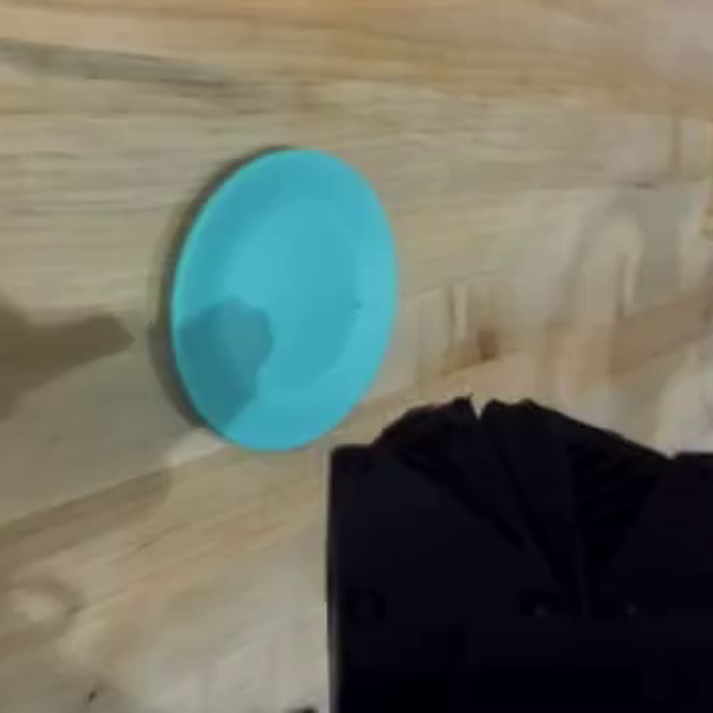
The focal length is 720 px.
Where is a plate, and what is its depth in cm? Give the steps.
Pixel: (286, 278)
Opposite edges: (282, 151), (282, 448)
Span in the image = 448 - 151 = 297 px
True span ≈ 11.3 cm
Depth = focal length · true span / span in the image = 720 · 11.3 / 297 = 27.4 cm
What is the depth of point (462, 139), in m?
0.341
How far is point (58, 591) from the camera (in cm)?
23.6
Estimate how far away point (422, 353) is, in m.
0.354
